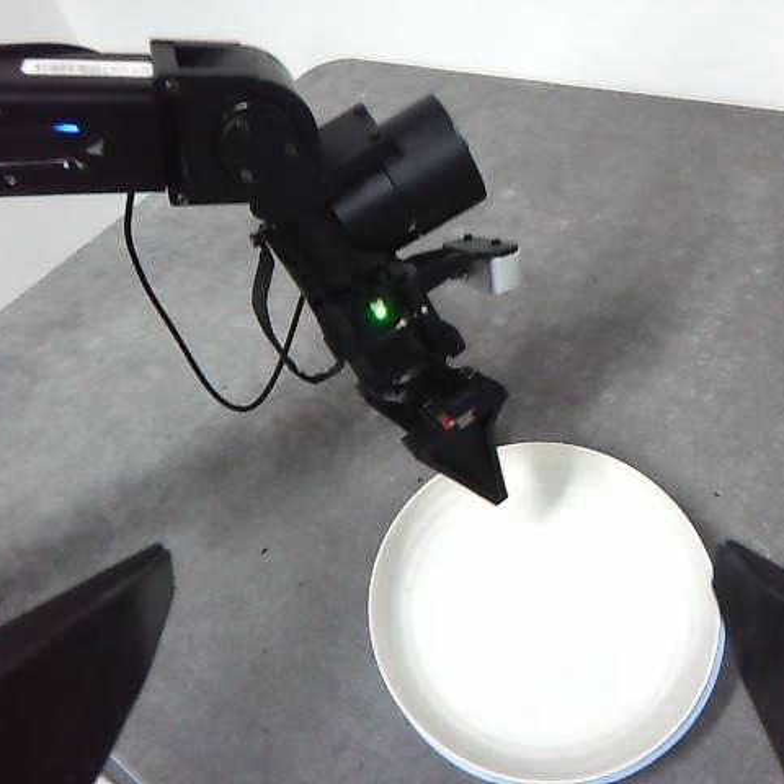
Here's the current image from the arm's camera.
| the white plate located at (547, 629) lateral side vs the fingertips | Right |
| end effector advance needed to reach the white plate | 256 millimeters |
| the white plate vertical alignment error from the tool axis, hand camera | Down 222 millimeters |
